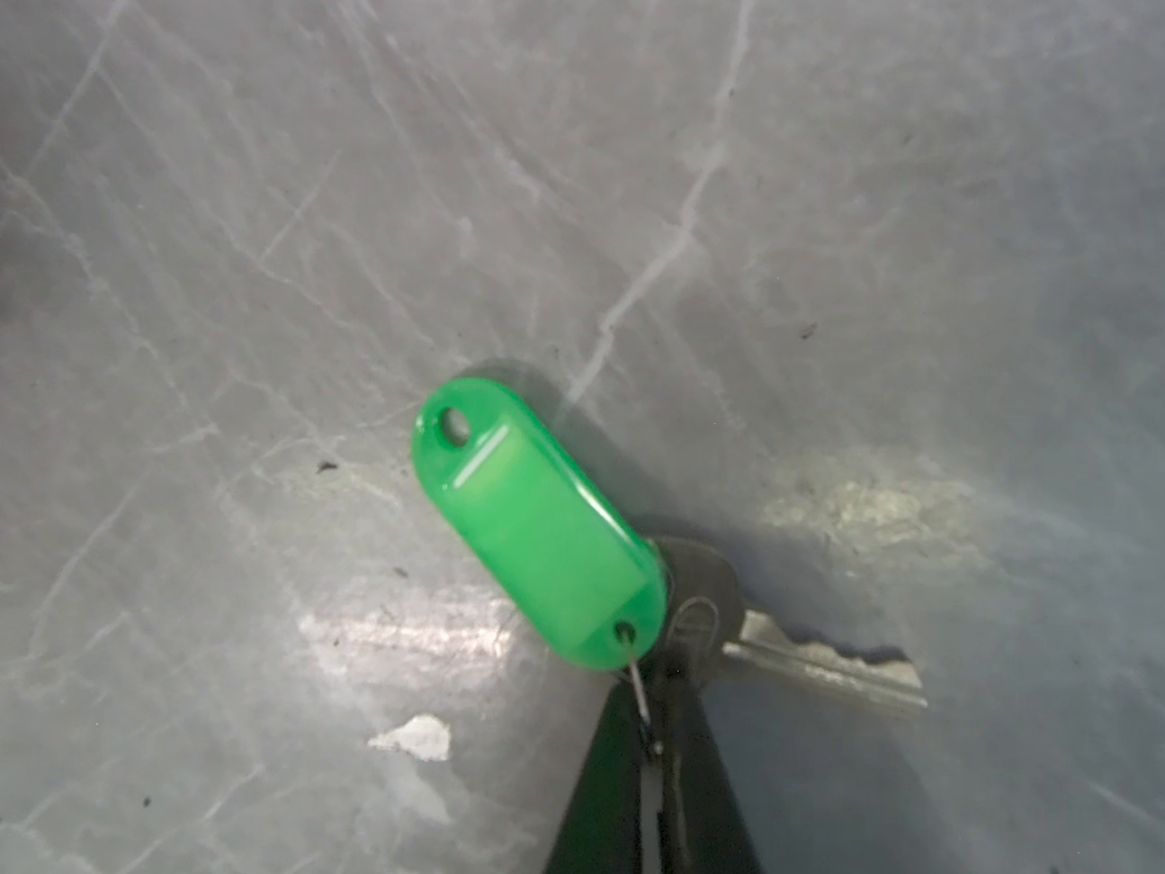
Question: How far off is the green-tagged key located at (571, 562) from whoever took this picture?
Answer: 9 cm.

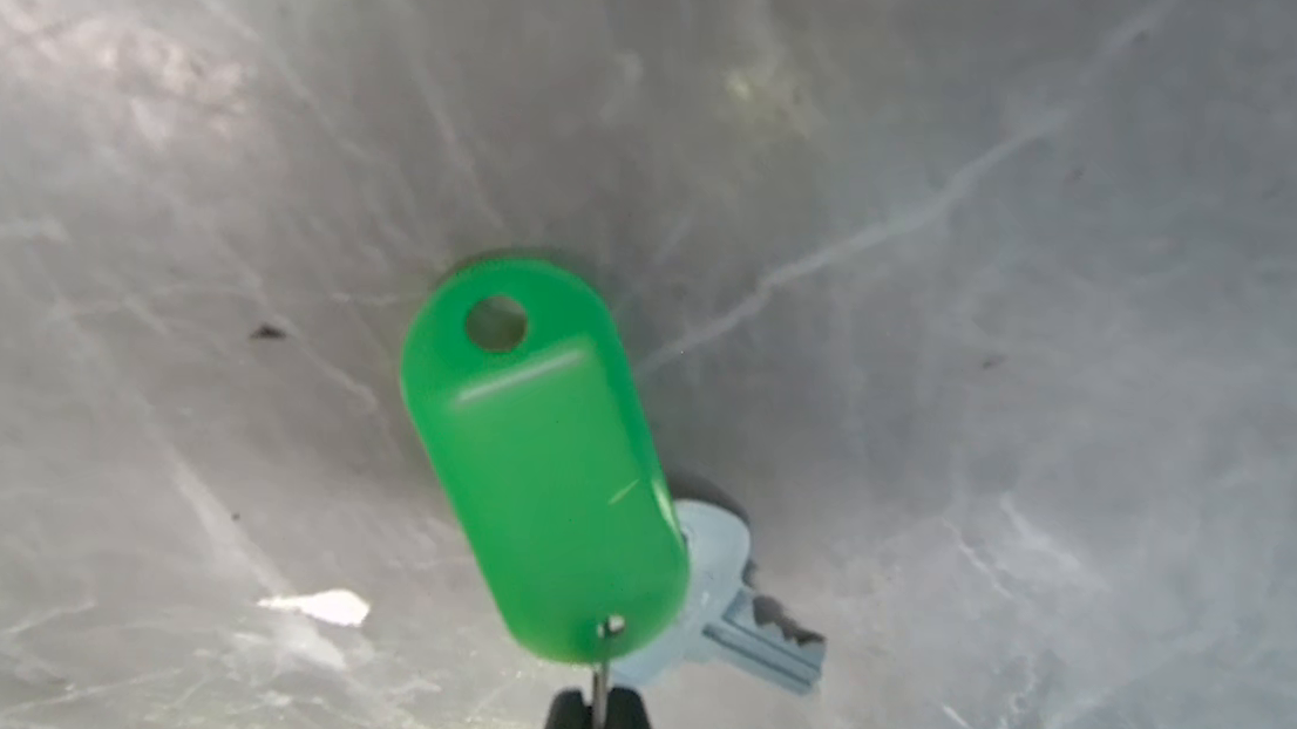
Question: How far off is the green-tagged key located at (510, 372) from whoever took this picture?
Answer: 8 cm.

